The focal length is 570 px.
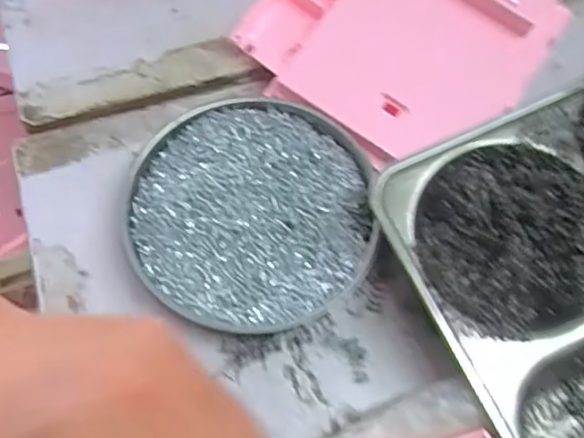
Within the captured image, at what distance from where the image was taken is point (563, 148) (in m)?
0.294

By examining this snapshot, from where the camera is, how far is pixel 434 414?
249mm

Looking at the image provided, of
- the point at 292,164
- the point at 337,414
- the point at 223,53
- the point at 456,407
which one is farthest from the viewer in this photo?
the point at 223,53

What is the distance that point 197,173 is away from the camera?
1.035 feet

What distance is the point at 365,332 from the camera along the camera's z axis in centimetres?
30.3

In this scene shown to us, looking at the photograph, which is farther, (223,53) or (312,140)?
(223,53)

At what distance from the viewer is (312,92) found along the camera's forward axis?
0.339m

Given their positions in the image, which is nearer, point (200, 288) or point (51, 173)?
point (200, 288)

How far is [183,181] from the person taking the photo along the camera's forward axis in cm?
31.2

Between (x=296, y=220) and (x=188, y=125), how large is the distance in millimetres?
83

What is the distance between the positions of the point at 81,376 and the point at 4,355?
0.96 inches

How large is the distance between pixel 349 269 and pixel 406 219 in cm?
3.9

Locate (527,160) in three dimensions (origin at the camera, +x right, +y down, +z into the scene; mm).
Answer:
(120, -30, 293)

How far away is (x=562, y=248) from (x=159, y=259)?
0.663 ft

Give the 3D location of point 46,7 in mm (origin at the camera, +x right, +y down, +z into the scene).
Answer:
(-160, -138, 375)

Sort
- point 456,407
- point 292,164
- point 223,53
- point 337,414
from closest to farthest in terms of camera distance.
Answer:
point 456,407, point 337,414, point 292,164, point 223,53

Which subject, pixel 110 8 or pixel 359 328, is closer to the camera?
pixel 359 328

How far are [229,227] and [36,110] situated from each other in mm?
140

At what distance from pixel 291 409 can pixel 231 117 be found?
0.163m

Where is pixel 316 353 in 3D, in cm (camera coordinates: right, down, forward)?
(1.3, 7.0, 29.8)

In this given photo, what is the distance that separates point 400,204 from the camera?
0.285 m

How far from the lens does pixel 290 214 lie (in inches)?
12.55

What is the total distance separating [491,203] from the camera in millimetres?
281
